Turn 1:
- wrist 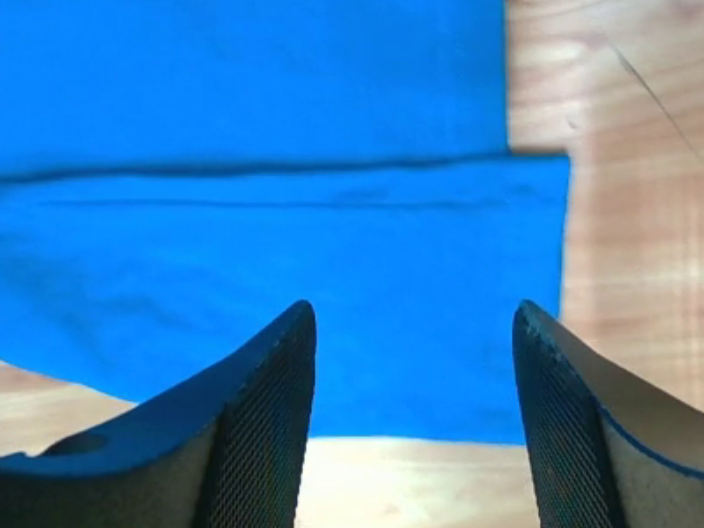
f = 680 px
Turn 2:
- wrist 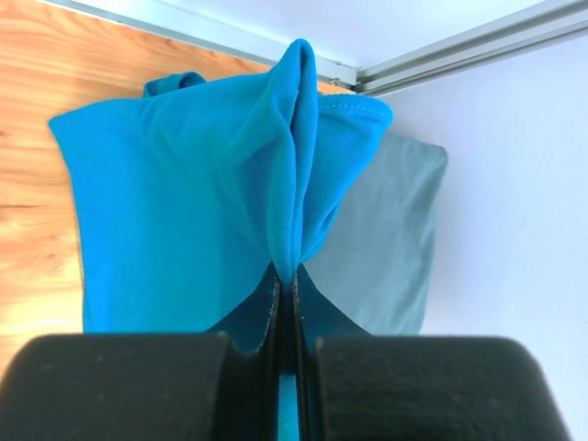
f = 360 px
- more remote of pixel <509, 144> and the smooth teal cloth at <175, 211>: Pixel <509, 144>
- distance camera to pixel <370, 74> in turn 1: 8.4 inches
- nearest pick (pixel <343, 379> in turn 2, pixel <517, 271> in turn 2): Pixel <343, 379> in turn 2
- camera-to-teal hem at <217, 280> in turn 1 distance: 10.4 inches
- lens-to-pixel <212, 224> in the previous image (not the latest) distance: 9.9 inches
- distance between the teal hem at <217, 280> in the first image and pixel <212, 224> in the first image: 0.9 inches
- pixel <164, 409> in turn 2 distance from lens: 1.2 inches
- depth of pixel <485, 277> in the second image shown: 15.4 inches
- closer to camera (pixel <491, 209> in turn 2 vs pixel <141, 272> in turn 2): Pixel <141, 272> in turn 2
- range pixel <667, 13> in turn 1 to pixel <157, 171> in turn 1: 6.9 inches
